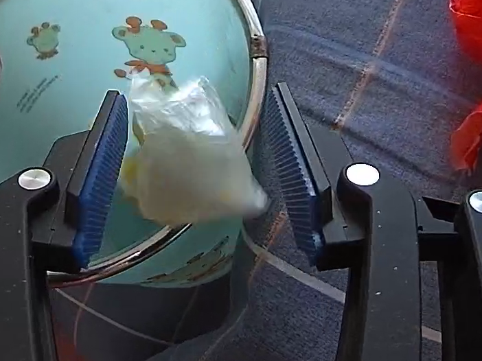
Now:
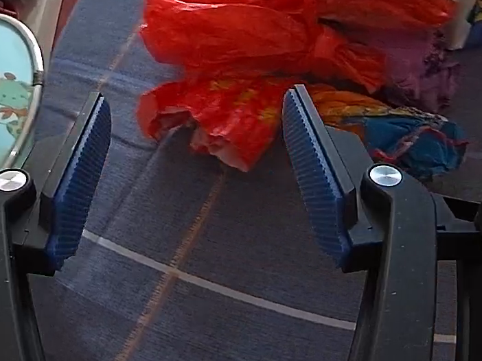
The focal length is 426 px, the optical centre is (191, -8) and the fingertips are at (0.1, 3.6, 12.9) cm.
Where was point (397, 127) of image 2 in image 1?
out of view
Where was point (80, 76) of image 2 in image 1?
[331, 59]
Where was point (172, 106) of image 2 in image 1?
out of view
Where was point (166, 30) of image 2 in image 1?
out of view
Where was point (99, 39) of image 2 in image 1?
[346, 6]
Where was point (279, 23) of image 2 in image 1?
out of view
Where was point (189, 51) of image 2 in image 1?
out of view
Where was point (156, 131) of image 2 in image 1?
[473, 161]
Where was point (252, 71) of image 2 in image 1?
out of view
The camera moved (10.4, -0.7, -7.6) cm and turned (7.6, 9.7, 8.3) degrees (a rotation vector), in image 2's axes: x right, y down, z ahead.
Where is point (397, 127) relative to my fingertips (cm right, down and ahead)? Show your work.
Match in image 1: out of view, so can't triangulate
Depth ≈ 16.3 cm
Right of the camera ≈ 9.0 cm
Down from the camera ≈ 5.9 cm
Offset = (right, down, depth) - fingertips = (9.0, 5.9, 16.3) - (0.1, 3.6, 12.9) = (8.9, 2.3, 3.4) cm
If I closed now, would that point be between the fingertips? no
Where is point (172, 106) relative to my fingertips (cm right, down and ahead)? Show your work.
Match in image 1: out of view, so can't triangulate
Depth ≈ 18.7 cm
Right of the camera = (x - centre x) · depth / focal length = (172 - 191) · 18.7 / 426 = -0.8 cm
Down from the camera = (y - centre y) · depth / focal length = (106 - (-8)) · 18.7 / 426 = 5.0 cm
Offset = (right, down, depth) - fingertips = (-0.8, 5.0, 18.7) - (0.1, 3.6, 12.9) = (-0.9, 1.4, 5.8) cm
If I closed now, would that point be between the fingertips? no
